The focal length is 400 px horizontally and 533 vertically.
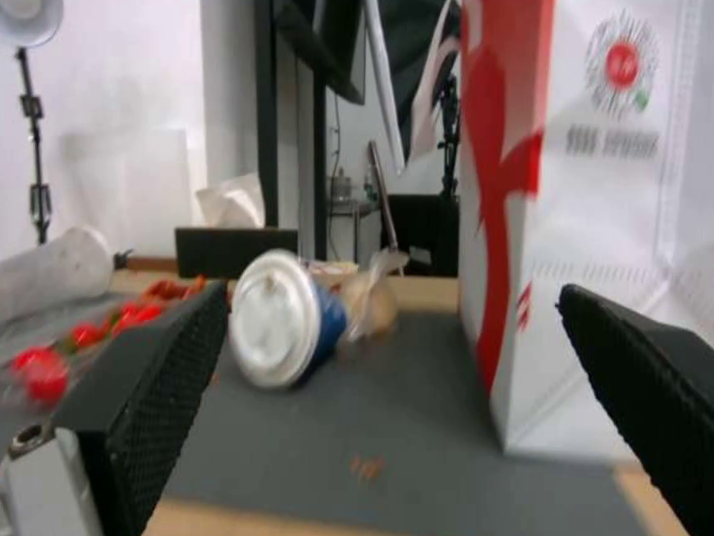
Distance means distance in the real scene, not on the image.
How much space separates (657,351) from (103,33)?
44.46 inches

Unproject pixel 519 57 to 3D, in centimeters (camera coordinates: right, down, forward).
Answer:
(10.5, -10.1, 25.6)

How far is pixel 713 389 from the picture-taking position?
0.246 feet

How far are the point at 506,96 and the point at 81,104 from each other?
1.03 metres

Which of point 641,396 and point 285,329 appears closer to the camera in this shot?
point 641,396

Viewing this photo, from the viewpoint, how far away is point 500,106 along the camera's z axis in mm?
284

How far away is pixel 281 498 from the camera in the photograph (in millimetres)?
231

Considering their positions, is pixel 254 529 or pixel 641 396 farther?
pixel 254 529

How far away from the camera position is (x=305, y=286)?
13.92 inches

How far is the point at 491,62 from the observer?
30.0 cm

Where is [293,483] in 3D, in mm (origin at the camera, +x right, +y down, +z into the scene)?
(-39, 99, 243)

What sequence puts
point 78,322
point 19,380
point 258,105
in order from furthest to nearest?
point 258,105 → point 78,322 → point 19,380

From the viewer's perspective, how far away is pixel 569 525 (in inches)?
8.15

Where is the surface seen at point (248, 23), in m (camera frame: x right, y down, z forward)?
(-0.283, -0.477, 1.038)

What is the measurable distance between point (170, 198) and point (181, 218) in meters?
0.04

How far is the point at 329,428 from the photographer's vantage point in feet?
0.98

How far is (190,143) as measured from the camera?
0.87 metres

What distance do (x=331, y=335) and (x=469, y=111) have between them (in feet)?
0.67

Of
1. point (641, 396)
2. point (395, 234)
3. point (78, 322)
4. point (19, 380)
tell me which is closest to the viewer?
point (641, 396)

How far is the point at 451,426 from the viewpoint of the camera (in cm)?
29.8

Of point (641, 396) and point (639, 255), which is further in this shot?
point (639, 255)

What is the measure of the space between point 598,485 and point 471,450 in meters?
0.08

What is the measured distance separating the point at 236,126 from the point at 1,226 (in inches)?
25.43
